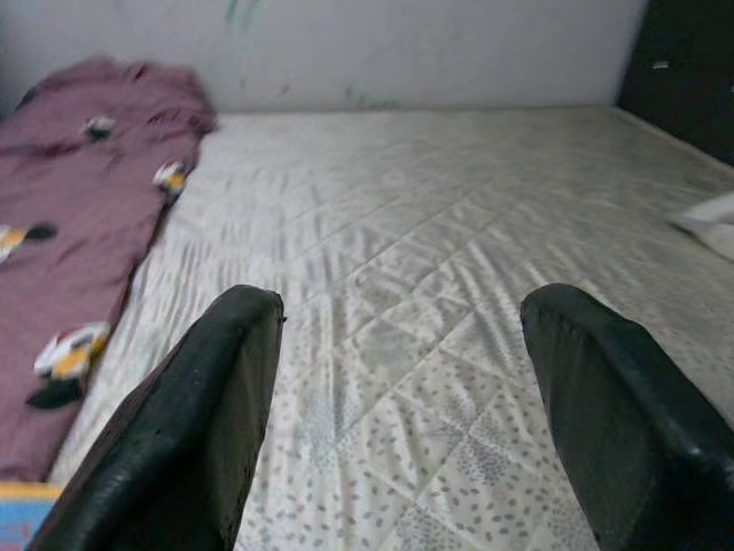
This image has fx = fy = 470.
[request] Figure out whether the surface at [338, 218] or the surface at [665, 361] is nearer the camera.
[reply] The surface at [665, 361]
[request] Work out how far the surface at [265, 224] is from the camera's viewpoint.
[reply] About 83.7 centimetres
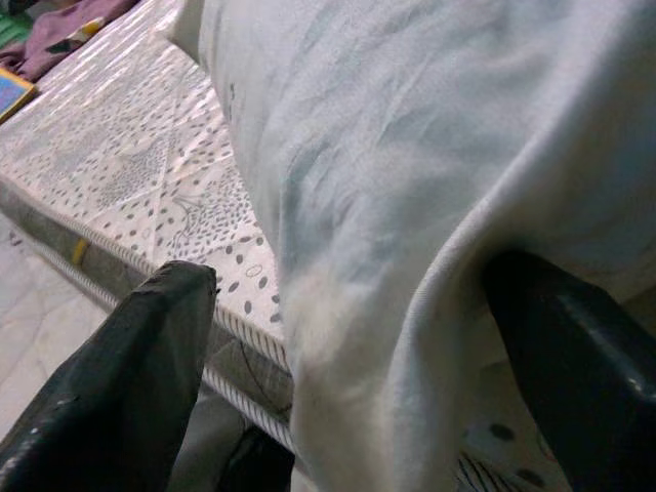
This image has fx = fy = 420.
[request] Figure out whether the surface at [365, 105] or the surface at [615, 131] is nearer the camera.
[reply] The surface at [615, 131]
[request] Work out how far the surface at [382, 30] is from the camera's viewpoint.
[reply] About 10.5 centimetres
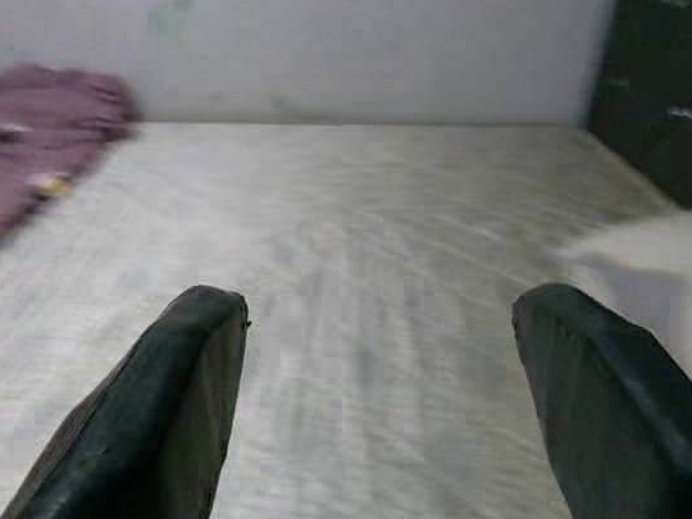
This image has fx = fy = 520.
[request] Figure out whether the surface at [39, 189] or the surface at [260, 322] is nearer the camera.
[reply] The surface at [260, 322]
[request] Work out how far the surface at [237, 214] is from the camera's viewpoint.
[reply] About 99.5 centimetres
